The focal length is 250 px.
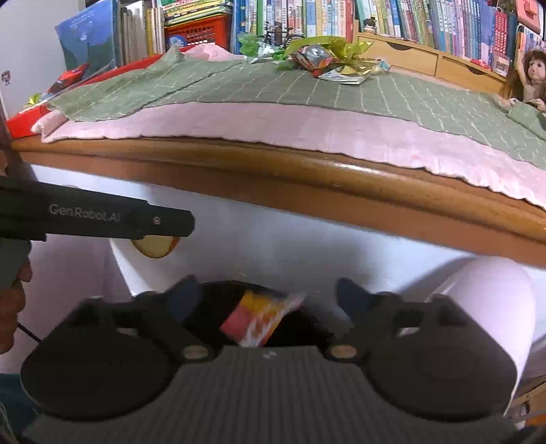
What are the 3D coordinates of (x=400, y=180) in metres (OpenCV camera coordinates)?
(0.090, -0.026, 0.160)

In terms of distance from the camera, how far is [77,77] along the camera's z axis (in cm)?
36.0

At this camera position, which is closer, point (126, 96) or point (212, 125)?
point (212, 125)

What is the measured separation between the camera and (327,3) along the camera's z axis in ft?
1.69

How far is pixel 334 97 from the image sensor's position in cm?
25.8

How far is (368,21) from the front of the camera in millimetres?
504

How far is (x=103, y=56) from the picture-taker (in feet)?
1.38

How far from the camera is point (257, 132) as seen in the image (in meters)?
0.19

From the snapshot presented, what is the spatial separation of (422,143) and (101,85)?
0.48 meters

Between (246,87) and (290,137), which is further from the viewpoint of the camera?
(246,87)

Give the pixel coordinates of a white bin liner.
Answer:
[273, 246]

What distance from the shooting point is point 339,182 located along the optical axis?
0.580 feet

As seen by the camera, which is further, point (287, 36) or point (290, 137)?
point (287, 36)

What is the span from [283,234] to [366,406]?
0.23 meters

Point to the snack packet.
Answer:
(262, 317)

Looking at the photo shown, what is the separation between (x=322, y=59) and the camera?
0.33 m

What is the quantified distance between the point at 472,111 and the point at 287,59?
1.080ft

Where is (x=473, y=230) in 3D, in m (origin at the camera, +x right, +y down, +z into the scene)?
(0.170, 0.010, 0.163)

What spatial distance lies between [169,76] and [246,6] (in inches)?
15.57
